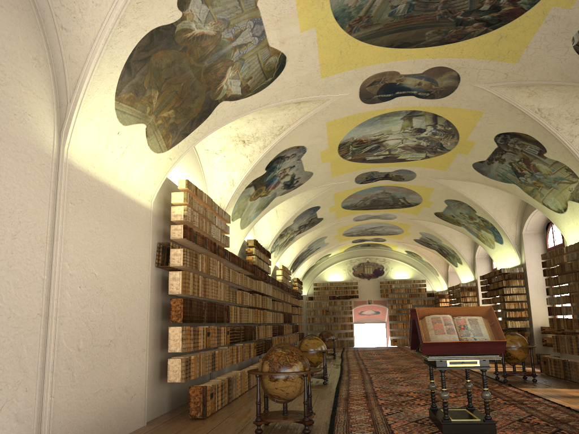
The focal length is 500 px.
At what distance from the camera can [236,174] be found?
46.4ft

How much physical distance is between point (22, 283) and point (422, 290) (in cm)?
3425

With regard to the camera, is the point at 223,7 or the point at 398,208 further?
the point at 398,208

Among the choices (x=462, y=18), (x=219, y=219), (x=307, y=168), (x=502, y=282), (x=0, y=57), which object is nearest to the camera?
(x=0, y=57)

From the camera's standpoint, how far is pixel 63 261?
673 cm

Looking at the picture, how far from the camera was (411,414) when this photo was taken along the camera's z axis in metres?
9.47

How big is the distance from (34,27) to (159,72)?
1.98 meters

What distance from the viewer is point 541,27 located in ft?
31.3

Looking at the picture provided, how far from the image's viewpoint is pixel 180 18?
7431mm

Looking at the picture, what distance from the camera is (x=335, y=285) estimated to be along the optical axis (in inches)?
1504

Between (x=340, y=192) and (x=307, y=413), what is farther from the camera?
(x=340, y=192)

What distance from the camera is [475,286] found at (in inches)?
1127

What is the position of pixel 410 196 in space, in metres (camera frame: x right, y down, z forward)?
(5.56, -1.38, 23.00)

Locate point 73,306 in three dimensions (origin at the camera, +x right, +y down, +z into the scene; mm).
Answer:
(-2985, 1091, 6918)

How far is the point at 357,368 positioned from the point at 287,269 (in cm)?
917

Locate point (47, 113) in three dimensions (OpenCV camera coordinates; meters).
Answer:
(-3.22, -1.51, 6.67)

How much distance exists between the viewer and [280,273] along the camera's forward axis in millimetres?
25759

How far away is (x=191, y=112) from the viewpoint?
31.5ft

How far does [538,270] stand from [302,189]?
1032 cm

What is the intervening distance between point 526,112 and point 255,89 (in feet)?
23.1

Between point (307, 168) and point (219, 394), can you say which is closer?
point (219, 394)

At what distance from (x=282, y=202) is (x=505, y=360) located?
9179 mm

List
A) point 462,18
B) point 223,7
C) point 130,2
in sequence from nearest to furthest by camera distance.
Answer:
1. point 130,2
2. point 223,7
3. point 462,18
